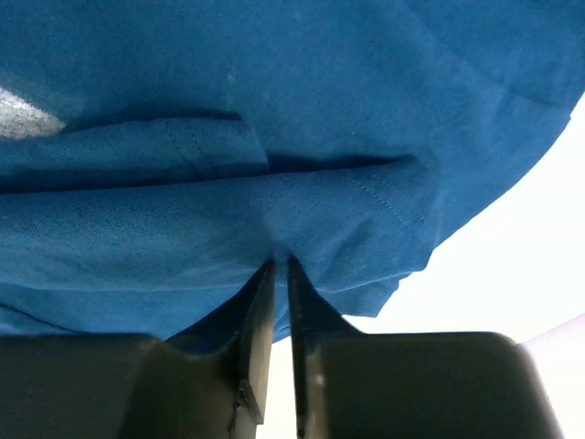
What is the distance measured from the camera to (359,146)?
129 millimetres

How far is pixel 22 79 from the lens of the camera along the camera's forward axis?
3.61 inches

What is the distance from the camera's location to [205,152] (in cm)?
11.0

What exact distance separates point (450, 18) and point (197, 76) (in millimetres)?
76

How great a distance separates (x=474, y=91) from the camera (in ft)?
0.399

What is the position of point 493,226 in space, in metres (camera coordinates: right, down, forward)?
(0.112, 0.002, 0.203)

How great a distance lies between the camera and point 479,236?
0.208m

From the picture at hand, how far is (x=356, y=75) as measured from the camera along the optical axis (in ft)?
0.364

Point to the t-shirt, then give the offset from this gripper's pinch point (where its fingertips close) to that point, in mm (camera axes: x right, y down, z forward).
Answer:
(228, 210), offset (-17, -23, -30)

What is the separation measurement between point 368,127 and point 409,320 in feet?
0.622

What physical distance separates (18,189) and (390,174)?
120 mm

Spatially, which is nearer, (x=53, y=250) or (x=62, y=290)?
(x=53, y=250)

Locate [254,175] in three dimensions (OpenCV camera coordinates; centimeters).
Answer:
(-1.3, -1.6, 12.2)

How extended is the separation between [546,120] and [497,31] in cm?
4.4

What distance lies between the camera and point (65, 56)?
0.090m

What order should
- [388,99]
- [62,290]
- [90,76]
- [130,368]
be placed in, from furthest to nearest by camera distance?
[62,290]
[388,99]
[90,76]
[130,368]

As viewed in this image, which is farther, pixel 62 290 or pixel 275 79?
pixel 62 290

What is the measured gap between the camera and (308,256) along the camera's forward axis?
0.458 feet
